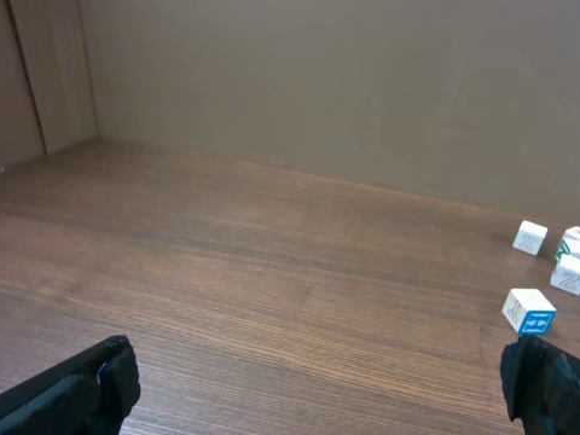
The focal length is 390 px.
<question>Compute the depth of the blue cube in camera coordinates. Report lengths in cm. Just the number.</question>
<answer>35.5</answer>
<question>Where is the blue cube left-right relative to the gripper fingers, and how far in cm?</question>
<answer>right 18.5</answer>
